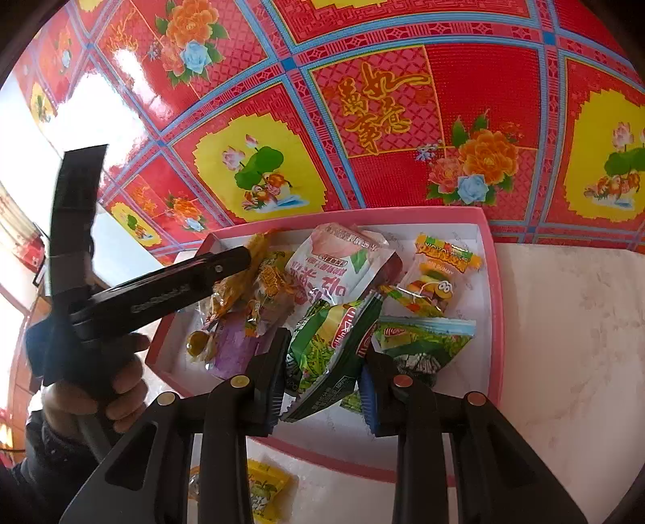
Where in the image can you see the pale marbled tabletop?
[573,343]

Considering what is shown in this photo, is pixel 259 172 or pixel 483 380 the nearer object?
pixel 483 380

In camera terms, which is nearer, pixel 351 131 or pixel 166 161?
pixel 351 131

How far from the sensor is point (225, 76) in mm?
115

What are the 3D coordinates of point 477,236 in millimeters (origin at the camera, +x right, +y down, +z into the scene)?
(111, -25, 152)

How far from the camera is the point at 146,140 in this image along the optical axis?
0.558 feet

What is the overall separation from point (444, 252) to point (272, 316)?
128 millimetres

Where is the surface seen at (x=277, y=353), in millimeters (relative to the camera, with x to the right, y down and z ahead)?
(-18, 32, 90)

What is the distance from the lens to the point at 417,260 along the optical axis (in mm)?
157

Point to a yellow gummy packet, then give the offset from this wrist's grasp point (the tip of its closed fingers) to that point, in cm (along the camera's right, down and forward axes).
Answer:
(437, 278), offset (7.0, -3.1, 1.3)

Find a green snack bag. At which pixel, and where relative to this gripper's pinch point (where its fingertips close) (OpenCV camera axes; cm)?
(331, 347), offset (0.2, -0.9, -4.2)

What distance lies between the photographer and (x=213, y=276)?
15.9 cm

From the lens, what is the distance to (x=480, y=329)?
131 millimetres

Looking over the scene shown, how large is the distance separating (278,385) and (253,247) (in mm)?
158

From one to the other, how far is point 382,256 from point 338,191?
64mm

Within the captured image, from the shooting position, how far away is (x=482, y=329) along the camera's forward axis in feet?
0.426

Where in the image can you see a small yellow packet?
(266, 494)

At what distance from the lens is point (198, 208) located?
24.6 cm

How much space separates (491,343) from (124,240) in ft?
2.053

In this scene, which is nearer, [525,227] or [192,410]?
[192,410]

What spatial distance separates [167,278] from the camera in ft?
0.353
